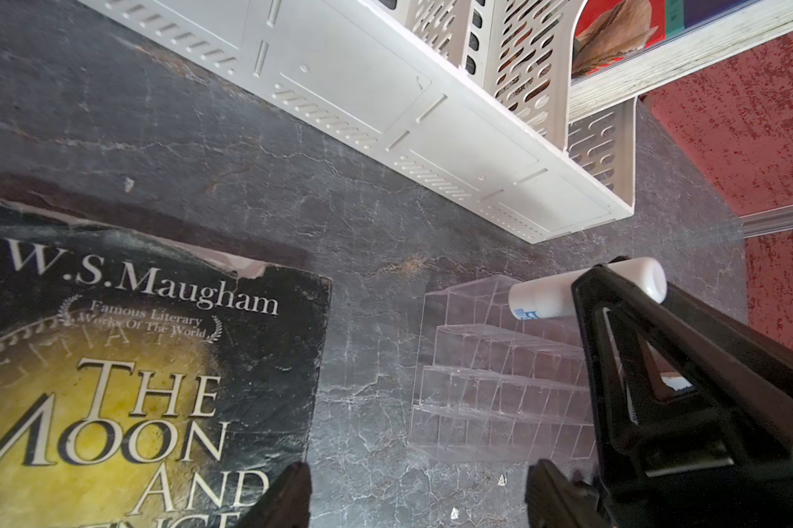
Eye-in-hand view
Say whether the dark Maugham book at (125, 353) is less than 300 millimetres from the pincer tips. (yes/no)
Yes
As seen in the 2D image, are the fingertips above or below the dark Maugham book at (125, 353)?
Below
